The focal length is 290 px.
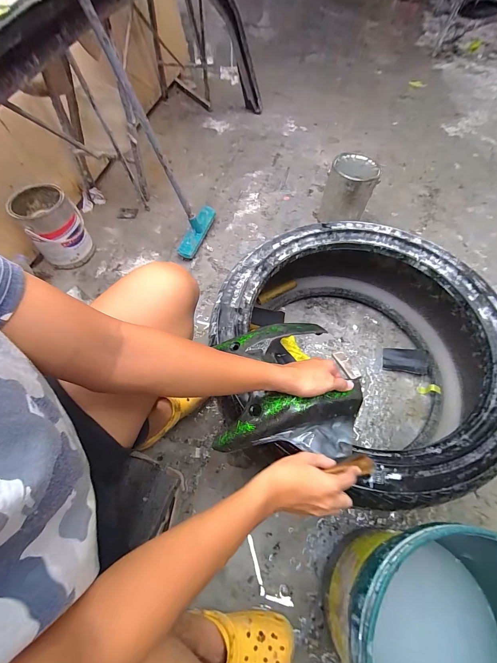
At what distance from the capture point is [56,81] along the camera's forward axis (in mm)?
862

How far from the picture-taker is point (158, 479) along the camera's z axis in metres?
0.487

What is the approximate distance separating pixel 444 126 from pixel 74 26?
1.741 meters

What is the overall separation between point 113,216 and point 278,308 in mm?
772

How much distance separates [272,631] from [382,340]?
75.9cm

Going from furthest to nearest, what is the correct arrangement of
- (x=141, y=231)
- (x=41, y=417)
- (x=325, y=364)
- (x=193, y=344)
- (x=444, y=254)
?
1. (x=141, y=231)
2. (x=444, y=254)
3. (x=325, y=364)
4. (x=193, y=344)
5. (x=41, y=417)

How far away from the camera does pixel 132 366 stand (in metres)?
0.305

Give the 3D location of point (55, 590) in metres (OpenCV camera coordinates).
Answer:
(-0.136, 0.184, 0.190)

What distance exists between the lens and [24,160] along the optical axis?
0.928 m

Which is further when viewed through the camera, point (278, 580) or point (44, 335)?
point (278, 580)

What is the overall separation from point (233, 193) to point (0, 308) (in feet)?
3.834

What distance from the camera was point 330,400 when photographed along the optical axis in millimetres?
447

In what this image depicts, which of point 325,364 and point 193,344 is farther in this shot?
point 325,364

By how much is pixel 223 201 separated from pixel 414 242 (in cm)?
77.0

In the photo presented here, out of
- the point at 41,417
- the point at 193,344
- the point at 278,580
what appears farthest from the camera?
the point at 278,580

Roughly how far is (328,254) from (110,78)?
84.9cm

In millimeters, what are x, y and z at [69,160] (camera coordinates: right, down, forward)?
(-619, -580, 1038)

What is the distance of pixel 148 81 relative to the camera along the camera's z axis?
1.503m

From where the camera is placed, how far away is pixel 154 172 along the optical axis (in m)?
1.373

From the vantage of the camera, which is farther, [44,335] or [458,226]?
[458,226]

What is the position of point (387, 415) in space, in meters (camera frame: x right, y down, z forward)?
(0.376, 0.233, 0.783)

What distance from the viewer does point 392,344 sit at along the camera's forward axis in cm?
91.1

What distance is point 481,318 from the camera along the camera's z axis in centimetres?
66.4
